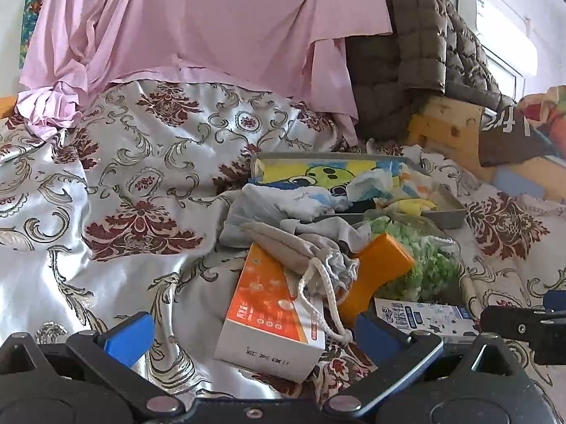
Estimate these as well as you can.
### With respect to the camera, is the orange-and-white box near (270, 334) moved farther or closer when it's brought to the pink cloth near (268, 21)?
Farther

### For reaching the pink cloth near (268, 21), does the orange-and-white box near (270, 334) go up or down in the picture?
Up

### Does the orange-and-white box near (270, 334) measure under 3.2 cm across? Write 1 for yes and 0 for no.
0

